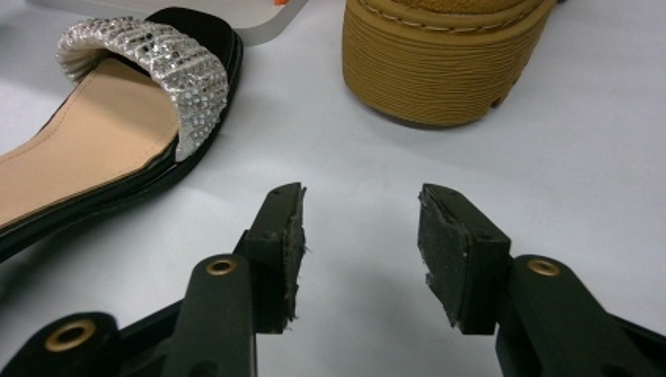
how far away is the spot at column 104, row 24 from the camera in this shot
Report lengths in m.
0.147 m
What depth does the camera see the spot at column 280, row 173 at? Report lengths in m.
0.155 m
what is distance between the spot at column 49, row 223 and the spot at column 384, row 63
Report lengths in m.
0.139 m
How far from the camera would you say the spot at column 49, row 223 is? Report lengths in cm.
11.8 cm
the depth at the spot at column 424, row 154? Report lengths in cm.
15.3 cm
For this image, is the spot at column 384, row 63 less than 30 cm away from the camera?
Yes
